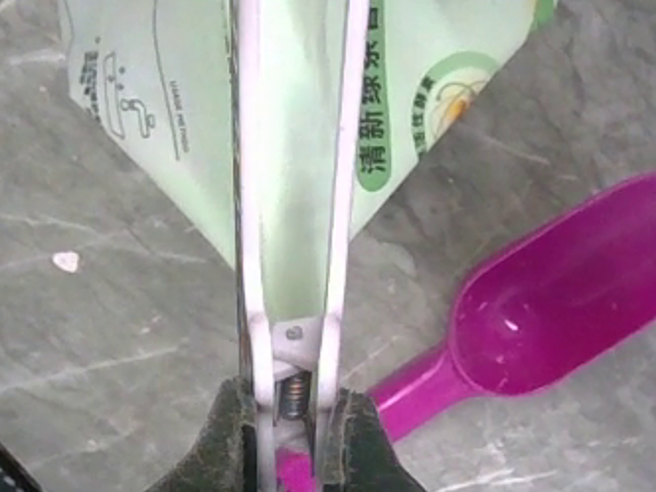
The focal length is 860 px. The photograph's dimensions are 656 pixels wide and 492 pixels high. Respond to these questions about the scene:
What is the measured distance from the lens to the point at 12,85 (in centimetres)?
34.1

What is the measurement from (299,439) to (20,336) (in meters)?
0.274

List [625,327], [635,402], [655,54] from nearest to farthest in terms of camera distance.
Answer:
[625,327], [655,54], [635,402]

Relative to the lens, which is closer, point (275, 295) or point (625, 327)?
point (275, 295)

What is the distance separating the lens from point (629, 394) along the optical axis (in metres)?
0.408

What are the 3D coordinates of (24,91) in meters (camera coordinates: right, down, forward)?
(-0.119, -0.060, 0.342)

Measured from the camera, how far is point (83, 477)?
378 mm

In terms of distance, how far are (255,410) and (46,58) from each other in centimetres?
25.0

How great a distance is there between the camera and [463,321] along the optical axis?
358 millimetres

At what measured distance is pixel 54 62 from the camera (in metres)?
0.341

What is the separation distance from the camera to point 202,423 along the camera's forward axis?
0.380 meters

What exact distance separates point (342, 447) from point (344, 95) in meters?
0.056

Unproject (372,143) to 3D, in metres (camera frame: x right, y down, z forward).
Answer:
(0.013, -0.029, 0.246)

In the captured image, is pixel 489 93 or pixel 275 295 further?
pixel 489 93

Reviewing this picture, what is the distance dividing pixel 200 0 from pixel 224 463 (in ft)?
0.483

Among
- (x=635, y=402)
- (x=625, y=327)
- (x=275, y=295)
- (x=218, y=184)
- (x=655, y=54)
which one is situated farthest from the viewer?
(x=635, y=402)

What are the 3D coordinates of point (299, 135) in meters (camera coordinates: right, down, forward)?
(-0.005, -0.018, 0.143)

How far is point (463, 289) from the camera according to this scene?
34.8cm

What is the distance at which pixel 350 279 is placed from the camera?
1.229 ft

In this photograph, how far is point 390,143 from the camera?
0.248m

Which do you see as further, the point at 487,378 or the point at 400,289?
the point at 400,289

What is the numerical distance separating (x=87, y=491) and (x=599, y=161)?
27.1cm

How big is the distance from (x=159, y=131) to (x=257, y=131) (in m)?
0.112
